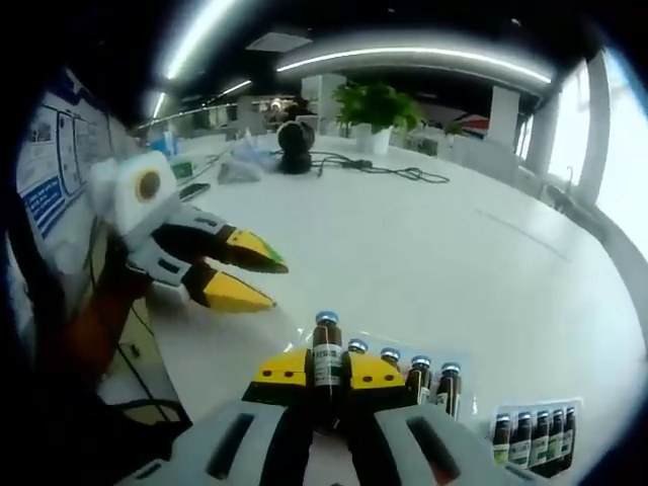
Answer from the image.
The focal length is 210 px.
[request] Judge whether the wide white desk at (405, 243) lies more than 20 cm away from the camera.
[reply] yes
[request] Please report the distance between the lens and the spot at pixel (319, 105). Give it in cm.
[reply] 345.1 cm
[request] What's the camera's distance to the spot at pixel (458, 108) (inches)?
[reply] 130.5 in
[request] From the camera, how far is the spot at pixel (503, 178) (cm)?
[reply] 127.0 cm
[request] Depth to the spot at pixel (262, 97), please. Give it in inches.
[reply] 161.1 in
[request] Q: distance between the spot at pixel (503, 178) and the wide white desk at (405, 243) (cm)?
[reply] 170.3 cm
